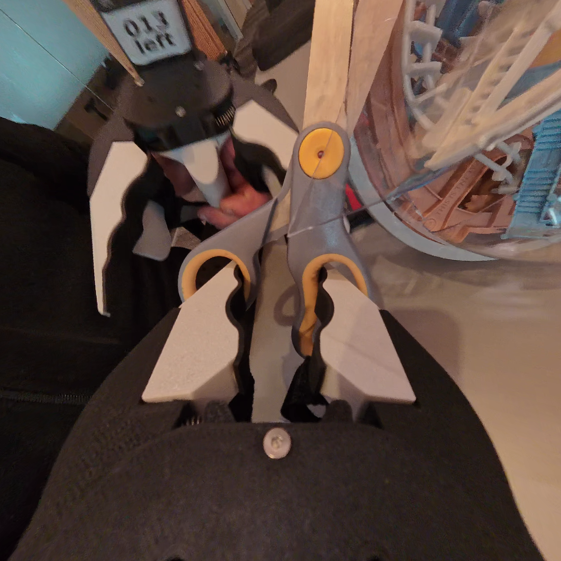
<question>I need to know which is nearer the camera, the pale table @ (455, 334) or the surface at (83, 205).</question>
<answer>Comparing the pale table @ (455, 334) and the surface at (83, 205), the smaller distance from the camera belongs to the pale table @ (455, 334).</answer>
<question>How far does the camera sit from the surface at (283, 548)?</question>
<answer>Seen from the camera, the surface at (283, 548) lies at a depth of 1.5 in.</answer>
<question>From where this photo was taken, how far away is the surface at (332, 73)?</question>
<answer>The picture puts the surface at (332, 73) at a depth of 3.4 in.</answer>
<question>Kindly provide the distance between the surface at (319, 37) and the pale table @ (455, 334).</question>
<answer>The distance separating the surface at (319, 37) and the pale table @ (455, 334) is roughly 7.0 in.</answer>
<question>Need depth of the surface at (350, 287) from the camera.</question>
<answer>The z-distance from the camera to the surface at (350, 287) is 4.1 in.</answer>
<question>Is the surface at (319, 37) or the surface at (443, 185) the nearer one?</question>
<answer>Between the surface at (319, 37) and the surface at (443, 185), the one more in the foreground is the surface at (319, 37).</answer>
